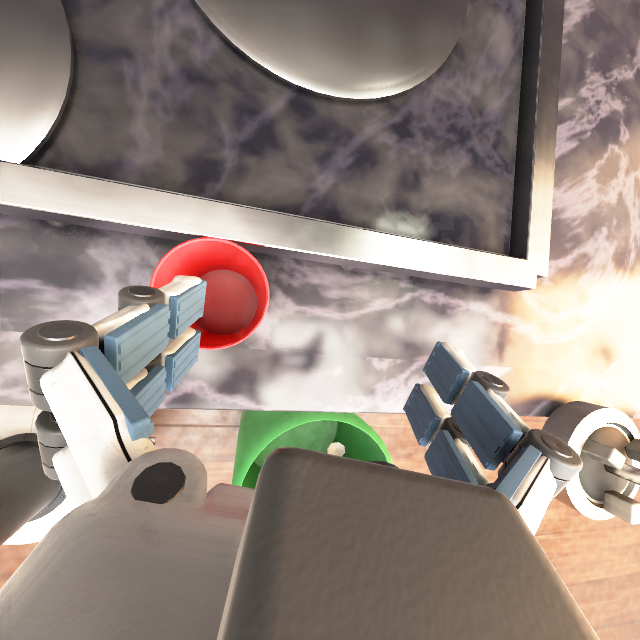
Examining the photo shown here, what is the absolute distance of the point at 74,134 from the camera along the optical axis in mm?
207

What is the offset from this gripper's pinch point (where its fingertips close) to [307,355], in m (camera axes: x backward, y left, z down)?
(-0.122, 0.010, 0.018)

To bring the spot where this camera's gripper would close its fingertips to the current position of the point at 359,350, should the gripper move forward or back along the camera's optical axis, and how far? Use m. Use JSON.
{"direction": "forward", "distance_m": 0.135}

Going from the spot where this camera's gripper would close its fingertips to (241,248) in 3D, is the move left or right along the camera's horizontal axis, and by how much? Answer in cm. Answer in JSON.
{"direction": "left", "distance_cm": 4.9}

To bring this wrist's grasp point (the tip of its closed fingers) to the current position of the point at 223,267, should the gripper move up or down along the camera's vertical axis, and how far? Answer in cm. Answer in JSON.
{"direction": "up", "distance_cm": 6.2}

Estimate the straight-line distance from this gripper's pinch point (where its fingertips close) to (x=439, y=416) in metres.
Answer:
0.069

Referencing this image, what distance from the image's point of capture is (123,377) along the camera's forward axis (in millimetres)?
84

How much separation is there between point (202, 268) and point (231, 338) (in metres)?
0.066

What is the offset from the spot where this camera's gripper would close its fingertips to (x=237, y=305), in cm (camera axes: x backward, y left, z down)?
(-9.9, 7.1, -2.9)

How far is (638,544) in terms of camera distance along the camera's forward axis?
5.380 feet

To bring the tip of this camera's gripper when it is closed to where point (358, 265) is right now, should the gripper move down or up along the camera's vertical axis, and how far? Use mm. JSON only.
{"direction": "up", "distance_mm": 68}

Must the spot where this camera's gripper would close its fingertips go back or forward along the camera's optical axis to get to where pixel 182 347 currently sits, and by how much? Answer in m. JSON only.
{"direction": "back", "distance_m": 0.022}

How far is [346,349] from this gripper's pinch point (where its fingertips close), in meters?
0.136

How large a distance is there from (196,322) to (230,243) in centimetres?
9.4

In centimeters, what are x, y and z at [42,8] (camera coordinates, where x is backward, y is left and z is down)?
(-19.6, 19.7, -22.1)

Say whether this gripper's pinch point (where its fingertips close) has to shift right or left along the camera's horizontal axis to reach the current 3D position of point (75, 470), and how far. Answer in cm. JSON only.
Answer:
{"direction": "left", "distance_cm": 6.3}

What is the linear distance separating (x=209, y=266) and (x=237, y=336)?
6.8 cm

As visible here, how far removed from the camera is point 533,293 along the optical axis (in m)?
0.339

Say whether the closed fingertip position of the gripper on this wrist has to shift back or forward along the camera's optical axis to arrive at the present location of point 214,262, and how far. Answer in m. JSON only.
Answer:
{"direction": "forward", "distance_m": 0.073}

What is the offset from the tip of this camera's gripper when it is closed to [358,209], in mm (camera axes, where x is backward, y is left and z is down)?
(-112, -39, -121)
